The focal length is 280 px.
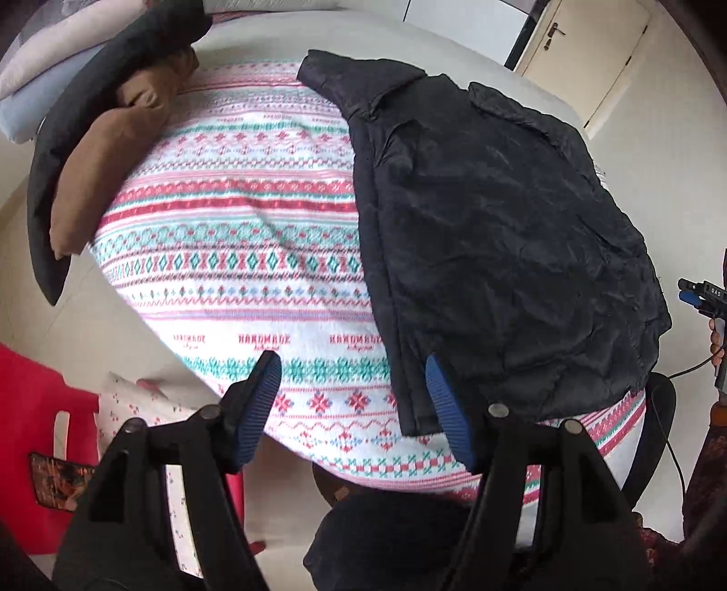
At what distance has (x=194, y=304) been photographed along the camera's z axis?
0.214 metres

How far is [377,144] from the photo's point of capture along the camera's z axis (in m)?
0.282

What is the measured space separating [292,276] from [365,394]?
0.118 metres

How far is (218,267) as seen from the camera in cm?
23.1

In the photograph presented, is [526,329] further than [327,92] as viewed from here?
No

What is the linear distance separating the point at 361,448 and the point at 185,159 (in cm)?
37.1

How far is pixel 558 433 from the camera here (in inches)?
2.48

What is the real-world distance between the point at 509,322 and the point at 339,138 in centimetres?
29.7

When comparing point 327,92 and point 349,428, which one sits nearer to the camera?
point 349,428

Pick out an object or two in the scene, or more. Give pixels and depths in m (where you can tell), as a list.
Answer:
- patterned blanket [236, 236]: 0.247 m
- dark jacket [490, 236]
- bed [409, 41]

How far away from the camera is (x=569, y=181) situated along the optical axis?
35.1 centimetres

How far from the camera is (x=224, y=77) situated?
38.2cm

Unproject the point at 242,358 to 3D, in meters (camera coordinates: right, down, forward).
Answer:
(-0.091, 0.054, 0.206)

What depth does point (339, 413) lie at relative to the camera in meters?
0.199

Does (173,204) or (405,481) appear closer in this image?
(405,481)

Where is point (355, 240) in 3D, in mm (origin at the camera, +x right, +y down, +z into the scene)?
(-1, -48, 267)

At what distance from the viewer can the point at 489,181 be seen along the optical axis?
31.2 centimetres

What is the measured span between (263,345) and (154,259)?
5.61 inches
